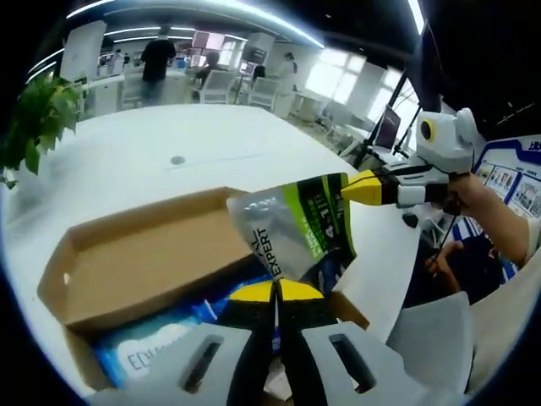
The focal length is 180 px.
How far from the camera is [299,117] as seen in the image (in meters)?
4.495

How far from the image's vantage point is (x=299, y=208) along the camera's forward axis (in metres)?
0.156

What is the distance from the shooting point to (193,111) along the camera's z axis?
28.02 inches

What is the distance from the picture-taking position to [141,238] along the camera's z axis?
8.06 inches

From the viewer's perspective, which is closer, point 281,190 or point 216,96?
point 281,190

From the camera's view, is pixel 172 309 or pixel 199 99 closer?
pixel 172 309

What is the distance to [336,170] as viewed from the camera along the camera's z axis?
0.663 metres

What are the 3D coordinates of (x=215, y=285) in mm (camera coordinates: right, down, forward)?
(-68, 93, 174)

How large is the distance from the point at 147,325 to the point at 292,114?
5041 millimetres

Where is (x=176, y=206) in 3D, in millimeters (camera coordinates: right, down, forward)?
(-160, 8, 252)

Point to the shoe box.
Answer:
[144, 261]

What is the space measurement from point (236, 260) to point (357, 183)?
0.506 ft

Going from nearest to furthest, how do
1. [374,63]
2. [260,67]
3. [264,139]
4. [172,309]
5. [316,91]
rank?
[172,309] < [264,139] < [260,67] < [374,63] < [316,91]

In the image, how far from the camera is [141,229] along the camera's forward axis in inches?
8.40

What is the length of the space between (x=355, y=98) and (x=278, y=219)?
200.48 inches

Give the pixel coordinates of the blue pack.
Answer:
(156, 348)

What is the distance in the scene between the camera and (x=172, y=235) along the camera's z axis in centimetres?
23.0

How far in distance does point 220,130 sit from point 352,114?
4.569m

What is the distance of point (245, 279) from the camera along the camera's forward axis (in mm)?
202
